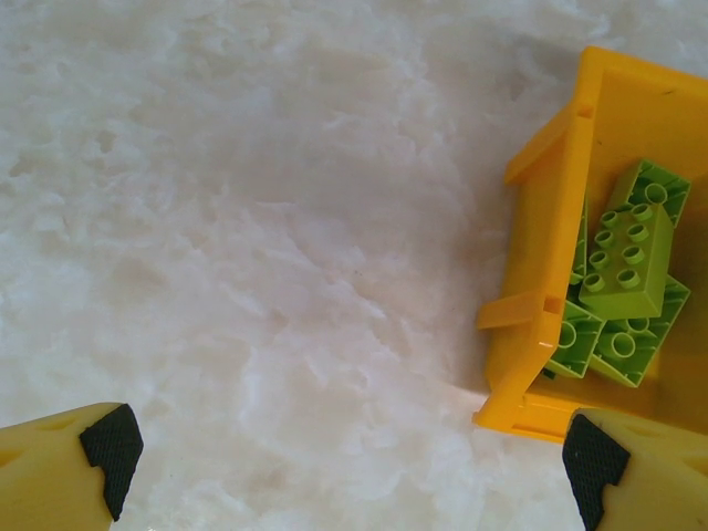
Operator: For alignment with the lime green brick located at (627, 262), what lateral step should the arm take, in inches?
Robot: 5.5 inches right
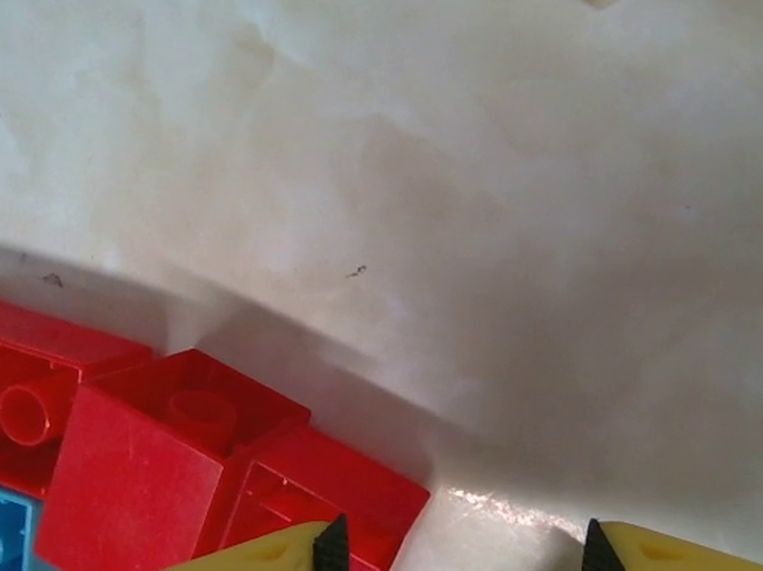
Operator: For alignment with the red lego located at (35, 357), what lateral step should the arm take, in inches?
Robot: 3.4 inches left
